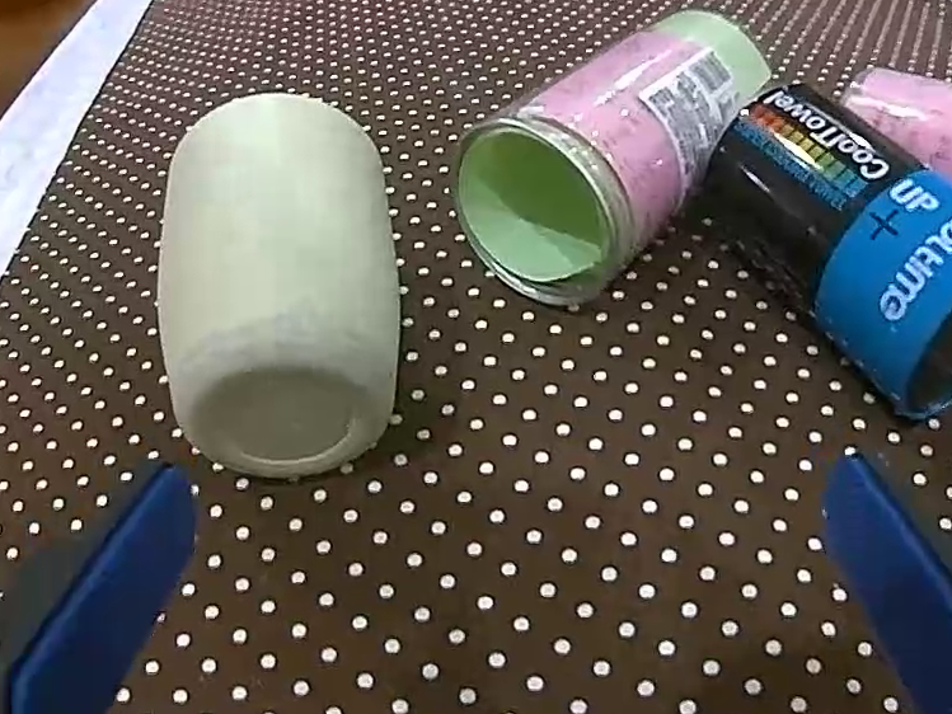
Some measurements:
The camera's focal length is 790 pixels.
If this photo were mirrored horizontally, would the pale green cup near (278, 285) appear to the right or left of the pink cup near (946, 131)?
Right.

If this photo were mirrored side-to-side, on which side of centre would the pale green cup near (278, 285) be: left or right?
Right.

Suppose the pink cup near (946, 131) got nudged directly toward the green-and-pink cup near (601, 154). Would it move to the right or left in the image?
Left.

Which way should the camera pan to bring the black-and-blue cup near (894, 245) to the middle of the frame: right or left?
Right.

Suppose a gust pushed the black-and-blue cup near (894, 245) leftward in the camera's view. Would that bring it nearer to the green-and-pink cup near (601, 154) side to side?
Yes.

